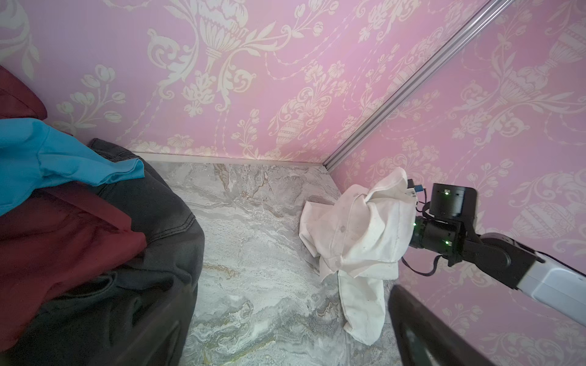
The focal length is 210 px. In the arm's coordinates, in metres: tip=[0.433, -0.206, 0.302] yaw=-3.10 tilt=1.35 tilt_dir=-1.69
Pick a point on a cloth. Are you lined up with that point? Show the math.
Cloth: at (53, 160)
Spot straight below the gripper: below the picture
Gap right in the picture ≈ -0.186 m
Gap up in the picture ≈ 0.144 m
Picture right, in the arm's axes = (cos(yaw), sin(yaw)) = (cos(-3.10), sin(-3.10)) = (-0.999, -0.042)
Picture up, in the arm's axes = (-sin(yaw), cos(yaw)) = (0.042, -0.999)
Move = gap right × picture right + gap up × picture up = -0.186 × (-0.999, -0.042) + 0.144 × (0.042, -0.999) = (0.192, -0.136) m
New position = tip + move = (0.433, -0.206) + (0.192, -0.136) = (0.625, -0.342) m
Length of the move = √(0.192² + (-0.136)²) = 0.235 m
Lined up (within 0.02 m)? 0.235 ≥ 0.02, so no
